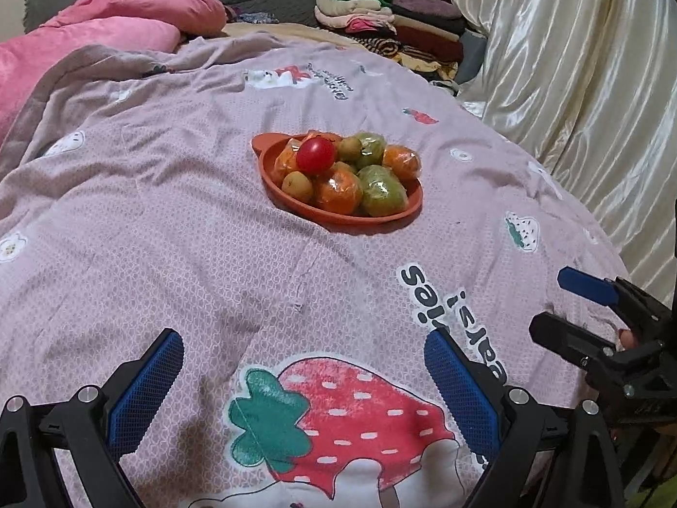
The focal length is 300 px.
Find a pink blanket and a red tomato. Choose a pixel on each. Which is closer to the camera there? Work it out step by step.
Pink blanket: at (157, 232), depth ≈ 19.3 cm
Red tomato: at (316, 155), depth ≈ 22.0 cm
Compare the depths: 19.3 < 22.0
Closer: pink blanket
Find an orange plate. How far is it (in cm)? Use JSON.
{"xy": [351, 225], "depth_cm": 23.4}
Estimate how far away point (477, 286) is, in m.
0.210
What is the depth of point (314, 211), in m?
0.219
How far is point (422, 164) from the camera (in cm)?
32.1
